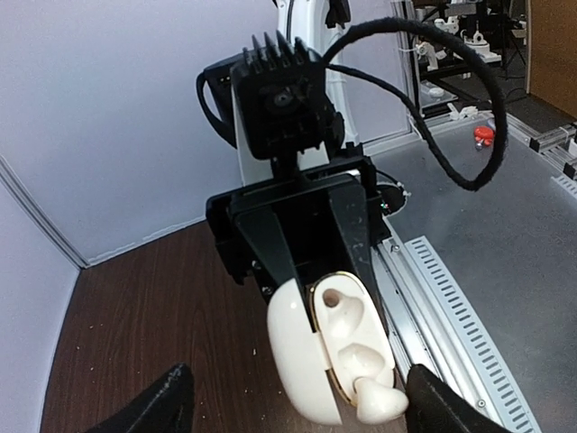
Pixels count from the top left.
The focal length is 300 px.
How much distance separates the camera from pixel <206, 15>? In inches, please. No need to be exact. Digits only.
19
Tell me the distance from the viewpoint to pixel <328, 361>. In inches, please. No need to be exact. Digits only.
4
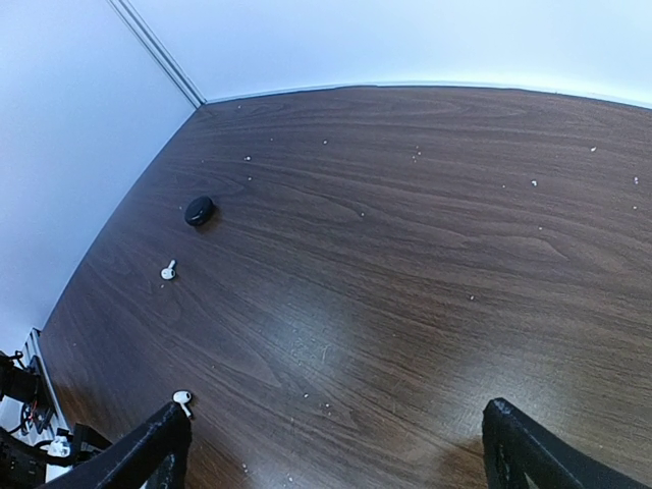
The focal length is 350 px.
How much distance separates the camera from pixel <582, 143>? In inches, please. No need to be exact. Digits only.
12
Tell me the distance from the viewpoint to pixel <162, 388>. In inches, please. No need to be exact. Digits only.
14
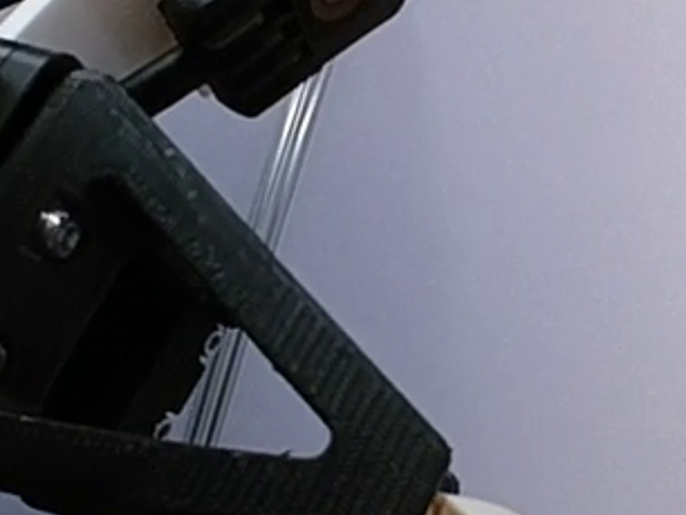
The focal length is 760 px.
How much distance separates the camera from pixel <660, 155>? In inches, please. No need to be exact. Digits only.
26
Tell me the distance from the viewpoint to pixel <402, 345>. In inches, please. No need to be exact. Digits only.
31
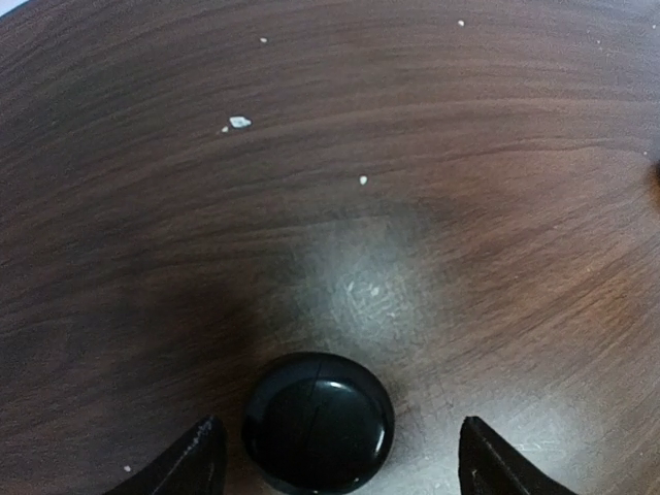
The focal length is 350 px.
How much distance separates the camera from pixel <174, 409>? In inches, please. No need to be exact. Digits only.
4
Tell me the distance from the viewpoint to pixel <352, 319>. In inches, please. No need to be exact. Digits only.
5
